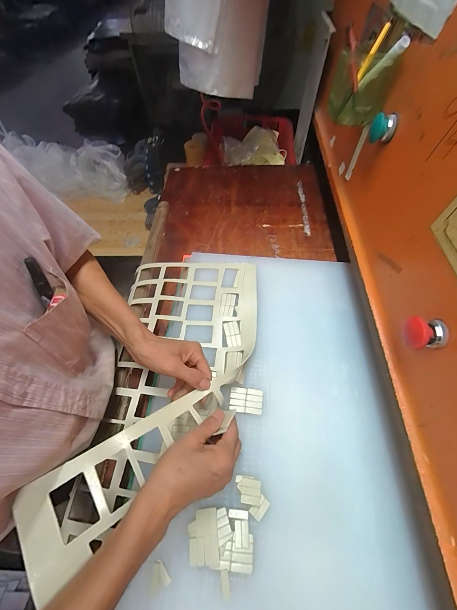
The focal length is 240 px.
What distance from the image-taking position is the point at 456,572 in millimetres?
236

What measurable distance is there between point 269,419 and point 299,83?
131.9 centimetres

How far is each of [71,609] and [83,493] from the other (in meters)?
0.193

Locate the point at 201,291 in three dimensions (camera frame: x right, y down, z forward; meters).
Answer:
(-0.058, -0.030, 0.518)

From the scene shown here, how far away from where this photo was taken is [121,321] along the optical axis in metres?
0.363

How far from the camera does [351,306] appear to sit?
18.64 inches

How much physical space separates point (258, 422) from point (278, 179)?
2.437 feet

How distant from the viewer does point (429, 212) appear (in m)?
0.296

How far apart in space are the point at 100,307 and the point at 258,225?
1.549 ft

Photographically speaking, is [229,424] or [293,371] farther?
[293,371]

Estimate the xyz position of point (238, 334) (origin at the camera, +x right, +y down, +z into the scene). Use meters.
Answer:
(0.019, 0.057, 0.467)

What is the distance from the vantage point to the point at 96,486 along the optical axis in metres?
0.275

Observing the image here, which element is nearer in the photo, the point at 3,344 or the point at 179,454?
the point at 3,344

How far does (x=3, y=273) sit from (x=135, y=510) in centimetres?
27.1

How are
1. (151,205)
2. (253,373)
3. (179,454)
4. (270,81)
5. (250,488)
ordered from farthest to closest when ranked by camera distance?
(270,81), (151,205), (253,373), (250,488), (179,454)

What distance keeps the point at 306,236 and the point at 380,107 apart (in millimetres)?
294

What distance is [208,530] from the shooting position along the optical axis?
1.044 feet

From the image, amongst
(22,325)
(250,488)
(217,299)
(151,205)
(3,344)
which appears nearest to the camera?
(3,344)

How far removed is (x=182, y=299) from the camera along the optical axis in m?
0.505

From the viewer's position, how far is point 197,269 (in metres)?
0.541

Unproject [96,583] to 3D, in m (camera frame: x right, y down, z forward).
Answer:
(-0.116, 0.244, 0.209)

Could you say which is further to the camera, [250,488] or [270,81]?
[270,81]

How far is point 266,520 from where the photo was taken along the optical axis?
0.328 metres
